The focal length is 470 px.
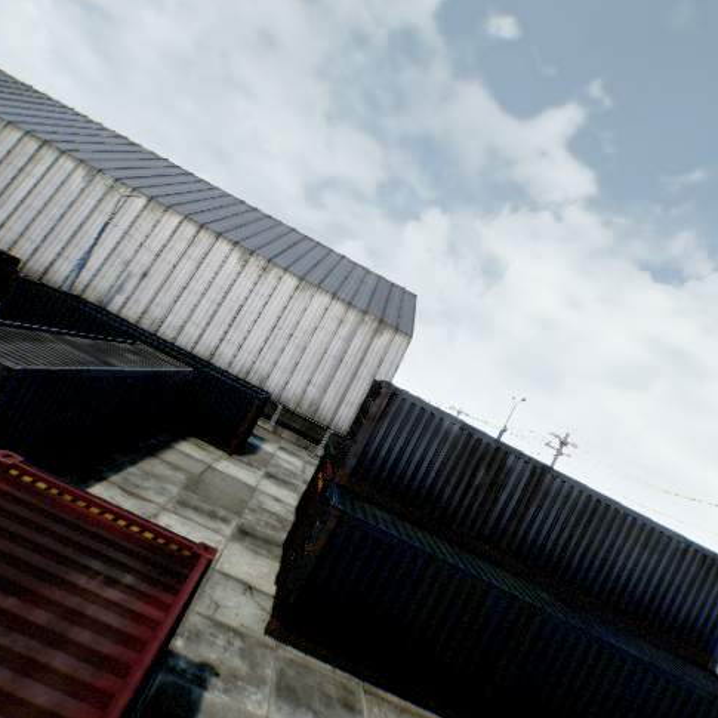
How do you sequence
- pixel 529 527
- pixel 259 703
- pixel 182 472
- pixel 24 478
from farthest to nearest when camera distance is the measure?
pixel 182 472
pixel 529 527
pixel 259 703
pixel 24 478

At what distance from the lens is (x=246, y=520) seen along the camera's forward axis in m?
15.4

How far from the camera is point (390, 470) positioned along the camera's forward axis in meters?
12.7

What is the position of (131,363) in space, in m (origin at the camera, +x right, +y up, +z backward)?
(-7.17, -0.15, -15.02)

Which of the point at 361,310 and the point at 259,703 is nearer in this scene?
the point at 259,703

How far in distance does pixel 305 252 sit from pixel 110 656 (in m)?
42.3

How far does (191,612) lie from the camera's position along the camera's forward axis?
30.7ft

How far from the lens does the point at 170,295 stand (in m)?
35.6

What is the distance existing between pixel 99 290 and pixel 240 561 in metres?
29.1

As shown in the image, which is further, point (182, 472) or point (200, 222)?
point (200, 222)

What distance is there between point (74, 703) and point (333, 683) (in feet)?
26.1

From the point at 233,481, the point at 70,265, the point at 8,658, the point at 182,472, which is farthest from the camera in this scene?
the point at 70,265

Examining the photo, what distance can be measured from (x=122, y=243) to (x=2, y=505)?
118 ft

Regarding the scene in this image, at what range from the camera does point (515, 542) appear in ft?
42.6

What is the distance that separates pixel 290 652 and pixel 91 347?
10.3 metres

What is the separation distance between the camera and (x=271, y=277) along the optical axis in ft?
123

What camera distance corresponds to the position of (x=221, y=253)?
37065 millimetres

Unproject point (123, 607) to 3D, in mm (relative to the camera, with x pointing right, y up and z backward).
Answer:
(-1950, -2067, -3928)

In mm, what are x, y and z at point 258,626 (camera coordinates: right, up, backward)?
(-2121, -5678, -9976)

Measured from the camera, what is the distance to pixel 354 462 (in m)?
12.6

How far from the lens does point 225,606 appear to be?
1012 centimetres

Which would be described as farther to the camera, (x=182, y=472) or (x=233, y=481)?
(x=233, y=481)

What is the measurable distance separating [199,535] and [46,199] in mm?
33853
